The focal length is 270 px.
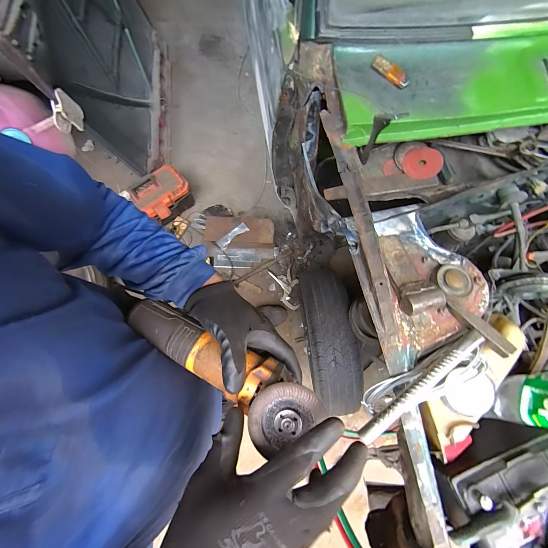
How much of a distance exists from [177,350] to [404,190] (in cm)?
57.5

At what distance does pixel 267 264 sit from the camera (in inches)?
58.51

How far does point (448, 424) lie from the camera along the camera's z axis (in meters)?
0.436

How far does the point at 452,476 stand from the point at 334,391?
1.235 ft

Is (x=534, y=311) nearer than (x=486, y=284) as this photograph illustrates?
No

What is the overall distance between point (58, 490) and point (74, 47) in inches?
65.52

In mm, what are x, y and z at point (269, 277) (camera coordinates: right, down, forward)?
(-23, 19, 1476)

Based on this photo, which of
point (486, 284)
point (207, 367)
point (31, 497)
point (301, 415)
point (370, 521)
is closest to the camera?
point (31, 497)

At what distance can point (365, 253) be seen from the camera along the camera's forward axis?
1.622ft

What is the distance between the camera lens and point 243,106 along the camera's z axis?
5.997ft

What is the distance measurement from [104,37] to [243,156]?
85.4cm

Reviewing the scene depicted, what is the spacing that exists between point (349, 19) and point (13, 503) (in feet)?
2.574

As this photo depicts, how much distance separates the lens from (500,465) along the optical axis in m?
0.448

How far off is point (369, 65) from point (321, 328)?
2.119 feet

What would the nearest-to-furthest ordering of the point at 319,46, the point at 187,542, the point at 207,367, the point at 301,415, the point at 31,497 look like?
the point at 31,497
the point at 187,542
the point at 301,415
the point at 207,367
the point at 319,46

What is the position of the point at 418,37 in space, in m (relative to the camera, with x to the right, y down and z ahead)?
(0.270, -0.441, 0.499)

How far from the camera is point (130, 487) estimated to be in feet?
0.844

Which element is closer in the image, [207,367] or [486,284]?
[207,367]

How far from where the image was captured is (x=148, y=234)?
0.350 m

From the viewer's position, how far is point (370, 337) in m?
0.738

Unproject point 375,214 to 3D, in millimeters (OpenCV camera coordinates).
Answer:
(218, -127, 574)

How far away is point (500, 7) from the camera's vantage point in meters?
0.515

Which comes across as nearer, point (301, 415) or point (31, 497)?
point (31, 497)
